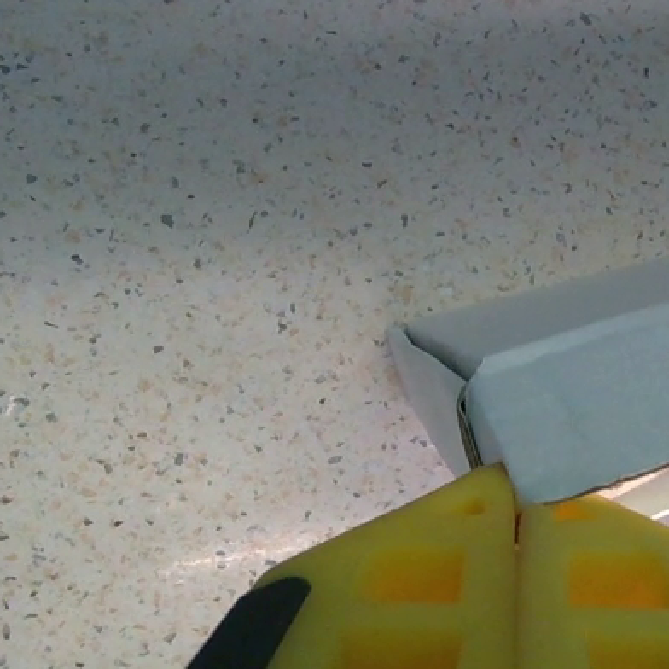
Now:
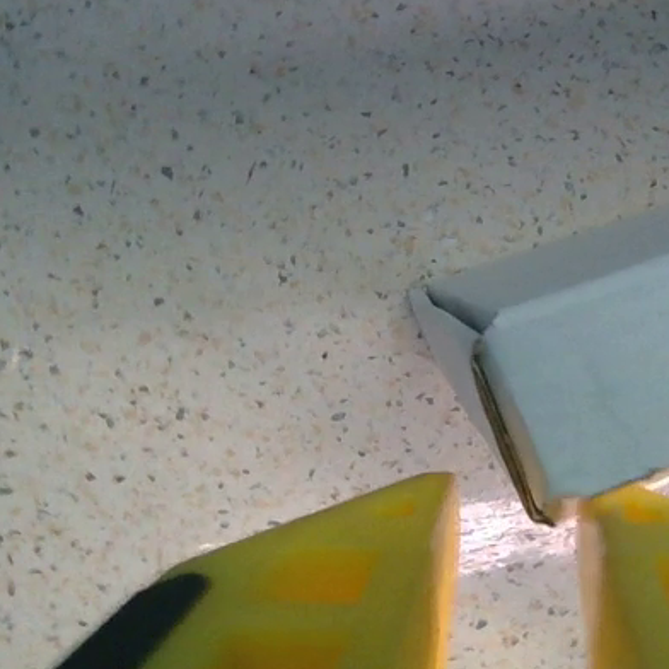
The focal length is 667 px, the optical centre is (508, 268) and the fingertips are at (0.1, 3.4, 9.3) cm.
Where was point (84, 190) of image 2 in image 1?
[82, 237]
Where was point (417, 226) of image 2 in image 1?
[414, 275]
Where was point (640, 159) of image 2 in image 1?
[629, 212]
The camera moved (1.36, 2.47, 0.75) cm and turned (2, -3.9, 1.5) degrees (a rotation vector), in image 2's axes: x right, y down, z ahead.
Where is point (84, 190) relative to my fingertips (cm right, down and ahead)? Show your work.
In image 1: (82, 237)
Lens distortion: small
Corrected for the turn = (82, 237) rotated by (-2, 3.9, -1.5) degrees = (143, 271)
Parallax in y = 271 − 190 = 81 px
Pixels from centre = 271 − 268 = 3 px
Depth = (focal length × move down − pixels from centre × move ahead) ÷ parallax = (667 × 2.47 − 3 × 0.75) ÷ 81 = (1647.49 − 2.25) ÷ 81 = 1645.24 ÷ 81 = 20.3 cm
Right of the camera = (x − centre x) × depth ÷ focal length = (84 − 508) × 20.3 ÷ 667 = -12.9 cm
Down from the camera = (y − centre y) × depth ÷ focal length = (190 − 268) × 20.3 ÷ 667 = -2.4 cm
From the fingertips = (right, down, depth) − fingertips = (-12.9, -2.4, 20.3) − (0.1, 3.4, 9.3) = (-13.0, -5.8, 11.0) cm
Would the fingertips close on that exact spot? no
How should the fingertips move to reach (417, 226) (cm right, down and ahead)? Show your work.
In image 1: (414, 275)
Lens distortion: small
Corrected for the turn = (414, 275) rotated by (-2, 3.9, -1.5) degrees = (460, 300)
Parallax in y = 300 − 226 = 74 px
Pixels from centre = 300 − 268 = 32 px
Depth = (focal length × move down − pixels from centre × move ahead) ÷ parallax = (667 × 2.47 − 32 × 0.75) ÷ 74 = (1647.49 − 24) ÷ 74 = 1623.49 ÷ 74 = 21.9 cm
Right of the camera = (x − centre x) × depth ÷ focal length = (417 − 508) × 21.9 ÷ 667 = -3.0 cm
Down from the camera = (y − centre y) × depth ÷ focal length = (226 − 268) × 21.9 ÷ 667 = -1.4 cm
From the fingertips = (right, down, depth) − fingertips = (-3.0, -1.4, 21.9) − (0.1, 3.4, 9.3) = (-3.1, -4.8, 12.6) cm
Would the fingertips close on that exact spot? no
